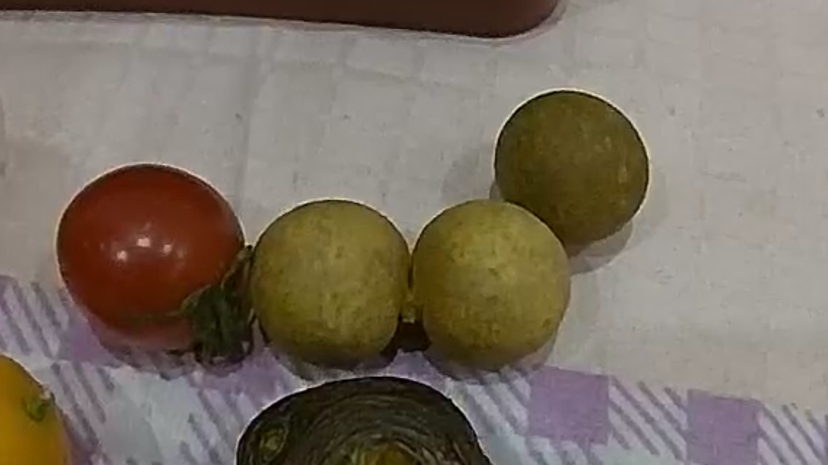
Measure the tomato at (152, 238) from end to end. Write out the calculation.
Actual size: about 2.6 cm
Endpoints: (152, 165), (152, 346)
Size in the image = 346 - 165 = 181 px
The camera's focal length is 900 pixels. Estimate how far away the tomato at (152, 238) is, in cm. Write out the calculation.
Distance from the camera = focal length * actual size / size in the image = 900 * 2.6 / 181 = 12.9 cm
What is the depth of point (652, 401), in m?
0.134
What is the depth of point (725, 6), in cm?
16.8
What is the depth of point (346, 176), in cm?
15.2
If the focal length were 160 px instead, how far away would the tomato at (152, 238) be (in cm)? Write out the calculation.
Distance from the camera = focal length * actual size / size in the image = 160 * 2.6 / 181 = 2.3 cm
